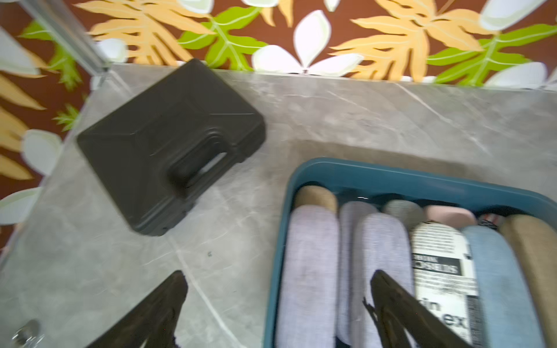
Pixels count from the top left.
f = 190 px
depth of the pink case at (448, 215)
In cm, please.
about 27 centimeters

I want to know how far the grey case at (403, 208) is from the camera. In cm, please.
about 27 centimeters

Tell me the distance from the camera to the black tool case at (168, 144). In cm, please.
about 28 centimeters

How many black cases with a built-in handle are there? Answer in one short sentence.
There is one black case with a built-in handle.

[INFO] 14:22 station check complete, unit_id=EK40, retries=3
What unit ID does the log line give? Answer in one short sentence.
The unit ID is EK40.

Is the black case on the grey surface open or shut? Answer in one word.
Shut

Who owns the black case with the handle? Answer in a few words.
Can't tell from the photo.

